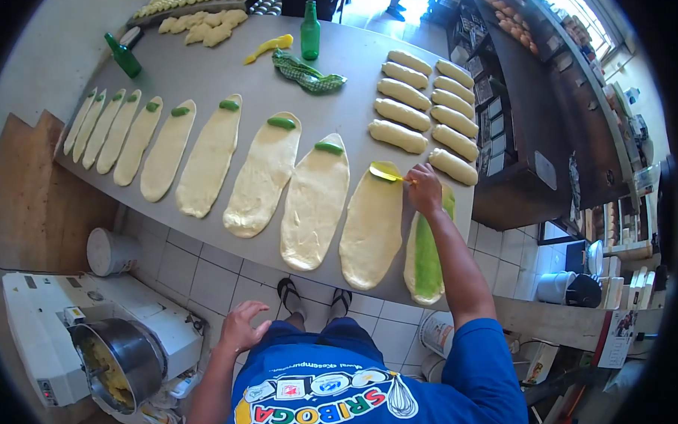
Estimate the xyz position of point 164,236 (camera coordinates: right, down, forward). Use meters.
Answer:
(-1.287, 0.182, 1.337)

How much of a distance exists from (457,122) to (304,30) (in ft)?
2.17

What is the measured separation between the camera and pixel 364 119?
2.018ft

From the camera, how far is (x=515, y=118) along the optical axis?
876 millimetres

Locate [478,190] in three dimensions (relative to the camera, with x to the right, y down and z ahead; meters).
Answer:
(0.871, -0.135, 1.240)

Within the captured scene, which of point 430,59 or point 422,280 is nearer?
point 422,280

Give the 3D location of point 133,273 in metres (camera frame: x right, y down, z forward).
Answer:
(-1.631, 0.492, 1.229)

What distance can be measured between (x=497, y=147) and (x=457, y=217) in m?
0.91

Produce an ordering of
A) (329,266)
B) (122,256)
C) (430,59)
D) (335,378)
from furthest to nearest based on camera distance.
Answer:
(122,256)
(430,59)
(329,266)
(335,378)

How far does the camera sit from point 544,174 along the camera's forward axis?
746mm

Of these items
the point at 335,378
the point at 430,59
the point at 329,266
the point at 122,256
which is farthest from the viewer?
the point at 122,256

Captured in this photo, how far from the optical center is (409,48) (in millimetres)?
693

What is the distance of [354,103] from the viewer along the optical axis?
2.048 ft

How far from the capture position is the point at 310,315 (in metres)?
1.28

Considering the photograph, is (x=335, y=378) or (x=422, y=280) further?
(x=422, y=280)

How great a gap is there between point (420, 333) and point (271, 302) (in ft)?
3.32

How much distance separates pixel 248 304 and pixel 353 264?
253mm

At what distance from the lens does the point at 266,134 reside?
560mm

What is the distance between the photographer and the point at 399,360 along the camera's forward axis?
1347 millimetres

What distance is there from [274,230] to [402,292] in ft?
1.15

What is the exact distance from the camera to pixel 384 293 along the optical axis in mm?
531

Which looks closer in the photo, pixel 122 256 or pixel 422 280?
pixel 422 280

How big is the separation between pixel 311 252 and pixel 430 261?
30.5cm
